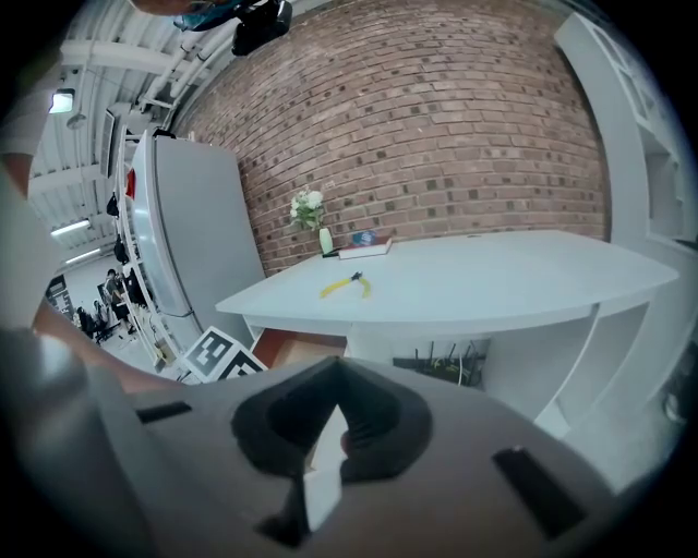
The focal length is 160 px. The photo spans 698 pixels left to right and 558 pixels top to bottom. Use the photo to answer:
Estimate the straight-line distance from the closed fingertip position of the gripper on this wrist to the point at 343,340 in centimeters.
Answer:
35.7

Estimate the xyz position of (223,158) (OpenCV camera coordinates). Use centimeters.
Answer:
(-66.1, -66.3, 66.1)

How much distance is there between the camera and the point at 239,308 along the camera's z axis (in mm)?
323

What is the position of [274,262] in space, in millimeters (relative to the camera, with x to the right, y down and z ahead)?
(-435, -107, 988)

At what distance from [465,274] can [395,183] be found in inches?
21.84

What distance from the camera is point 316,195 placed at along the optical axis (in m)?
0.69

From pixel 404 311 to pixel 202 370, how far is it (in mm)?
258

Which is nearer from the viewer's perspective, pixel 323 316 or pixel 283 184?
pixel 323 316

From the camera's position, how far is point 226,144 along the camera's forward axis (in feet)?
2.58

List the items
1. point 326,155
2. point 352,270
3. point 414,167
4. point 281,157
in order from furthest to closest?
point 281,157 → point 326,155 → point 414,167 → point 352,270

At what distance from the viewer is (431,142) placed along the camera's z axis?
20.60 inches

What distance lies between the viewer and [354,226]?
760 millimetres

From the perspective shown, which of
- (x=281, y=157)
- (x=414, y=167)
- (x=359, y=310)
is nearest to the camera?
(x=359, y=310)

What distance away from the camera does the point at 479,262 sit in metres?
0.29

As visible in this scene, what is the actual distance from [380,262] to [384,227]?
0.35 meters

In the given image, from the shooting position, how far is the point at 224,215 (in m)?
0.70

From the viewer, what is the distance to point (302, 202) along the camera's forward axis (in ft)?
2.25

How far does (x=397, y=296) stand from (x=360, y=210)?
596 millimetres

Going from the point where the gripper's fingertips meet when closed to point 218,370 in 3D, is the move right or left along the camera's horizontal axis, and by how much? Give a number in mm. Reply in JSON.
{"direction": "left", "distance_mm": 134}

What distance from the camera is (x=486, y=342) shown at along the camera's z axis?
63.5 cm

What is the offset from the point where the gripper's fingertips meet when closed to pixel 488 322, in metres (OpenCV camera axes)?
(0.170, -0.005, 0.041)

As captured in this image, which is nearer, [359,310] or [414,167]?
[359,310]

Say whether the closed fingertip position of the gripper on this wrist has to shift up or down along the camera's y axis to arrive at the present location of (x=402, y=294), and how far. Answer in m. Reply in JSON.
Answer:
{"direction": "up", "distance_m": 0.029}

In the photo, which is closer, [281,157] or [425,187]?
[425,187]

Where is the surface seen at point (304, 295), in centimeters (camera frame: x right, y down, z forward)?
(-7.7, 3.3, 32.1)

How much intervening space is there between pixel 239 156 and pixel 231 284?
2.677ft

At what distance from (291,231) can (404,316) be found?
83.4 centimetres
